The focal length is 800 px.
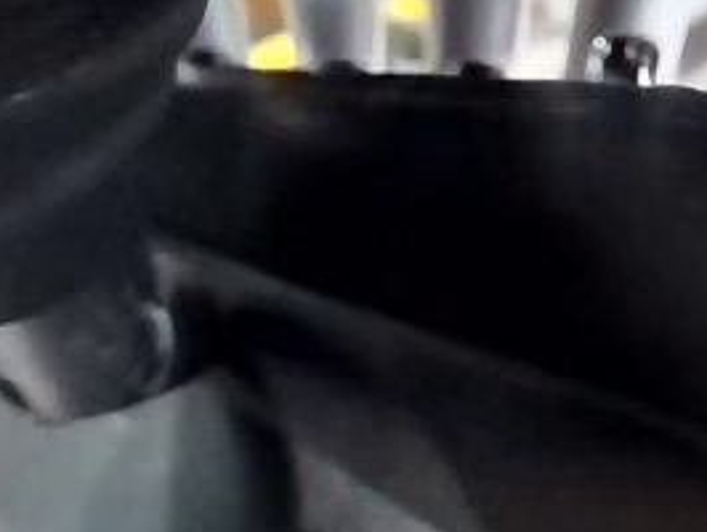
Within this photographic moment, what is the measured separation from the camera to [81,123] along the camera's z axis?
7.4cm

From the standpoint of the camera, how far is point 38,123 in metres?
0.071

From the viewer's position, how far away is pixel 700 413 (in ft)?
0.369

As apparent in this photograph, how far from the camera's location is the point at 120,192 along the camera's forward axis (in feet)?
0.296

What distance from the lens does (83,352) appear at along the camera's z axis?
103 mm

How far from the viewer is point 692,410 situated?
113 millimetres

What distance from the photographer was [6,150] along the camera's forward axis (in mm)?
71

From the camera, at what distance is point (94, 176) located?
0.271 feet

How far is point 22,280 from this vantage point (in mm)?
88
